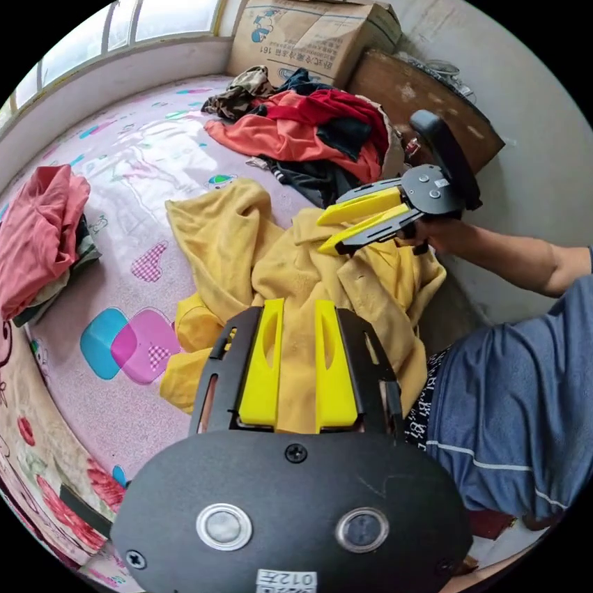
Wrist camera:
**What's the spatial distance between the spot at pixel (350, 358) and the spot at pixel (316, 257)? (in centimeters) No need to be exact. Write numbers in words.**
seventeen centimetres

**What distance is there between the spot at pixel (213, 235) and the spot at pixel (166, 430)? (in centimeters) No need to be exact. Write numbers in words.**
thirty-seven centimetres

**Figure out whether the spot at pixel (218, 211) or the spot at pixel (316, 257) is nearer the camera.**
the spot at pixel (316, 257)

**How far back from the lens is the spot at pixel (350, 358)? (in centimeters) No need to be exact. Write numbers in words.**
eight centimetres

